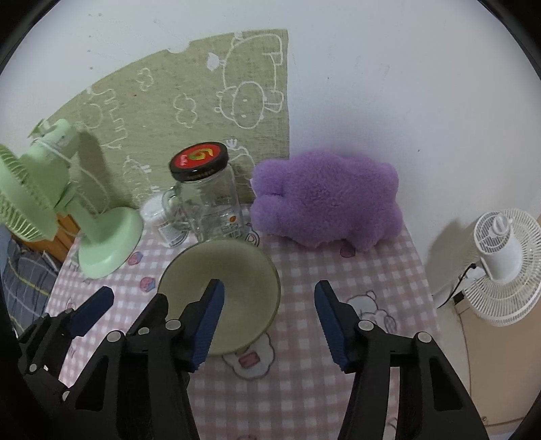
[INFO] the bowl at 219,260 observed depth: 0.225 m.
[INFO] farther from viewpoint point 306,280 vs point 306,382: Point 306,280.
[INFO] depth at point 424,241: 0.450 m.
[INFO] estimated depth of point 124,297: 0.253 m.
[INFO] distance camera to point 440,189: 0.321 m.
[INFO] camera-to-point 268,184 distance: 0.286 m.
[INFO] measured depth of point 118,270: 0.287 m.
